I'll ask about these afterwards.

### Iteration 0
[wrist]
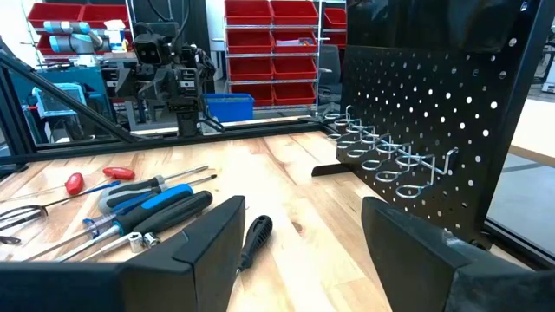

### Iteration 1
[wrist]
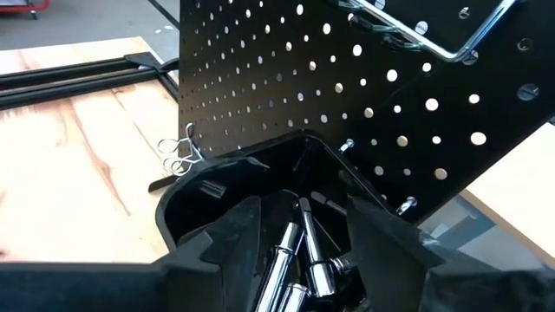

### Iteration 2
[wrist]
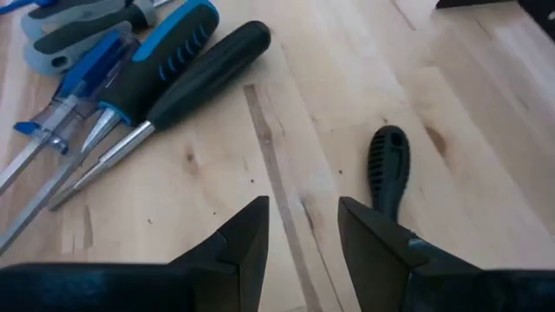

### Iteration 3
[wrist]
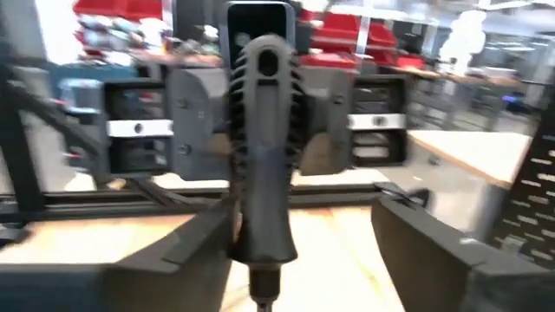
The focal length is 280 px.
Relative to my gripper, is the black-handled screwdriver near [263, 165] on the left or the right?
left
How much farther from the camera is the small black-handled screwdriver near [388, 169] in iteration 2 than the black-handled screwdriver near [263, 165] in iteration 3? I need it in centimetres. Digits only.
8.4
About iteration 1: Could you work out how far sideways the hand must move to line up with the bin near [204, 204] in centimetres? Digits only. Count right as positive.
-5.1
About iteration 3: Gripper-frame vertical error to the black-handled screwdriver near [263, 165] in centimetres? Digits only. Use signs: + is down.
-1.9
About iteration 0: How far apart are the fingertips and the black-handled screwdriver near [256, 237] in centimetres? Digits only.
24.6
